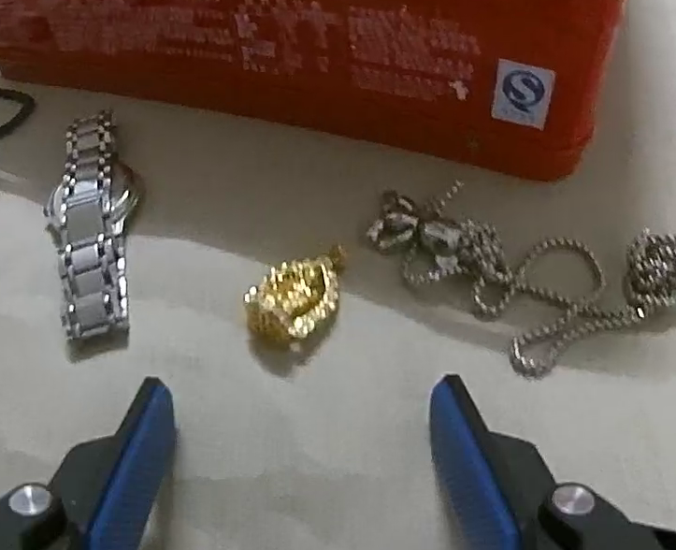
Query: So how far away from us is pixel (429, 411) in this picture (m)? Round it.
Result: approx. 0.12 m
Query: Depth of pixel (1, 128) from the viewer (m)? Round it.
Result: approx. 0.19 m
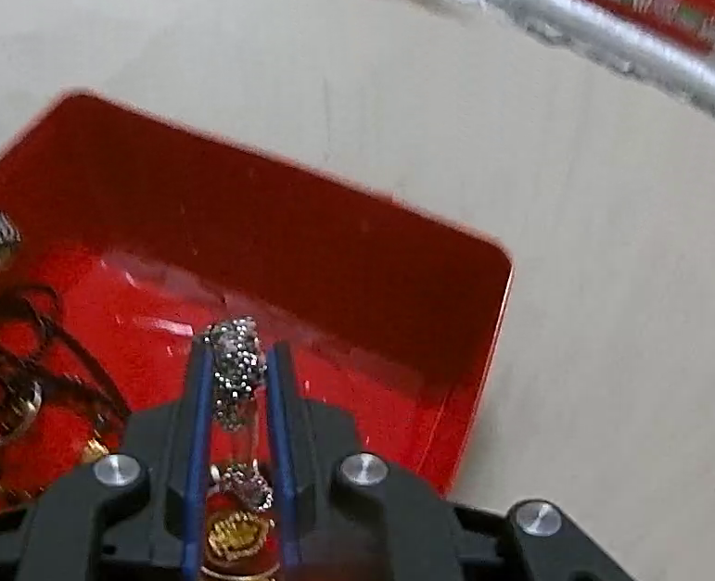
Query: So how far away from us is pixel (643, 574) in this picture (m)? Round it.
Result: approx. 0.24 m
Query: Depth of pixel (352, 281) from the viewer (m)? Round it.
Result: approx. 0.29 m
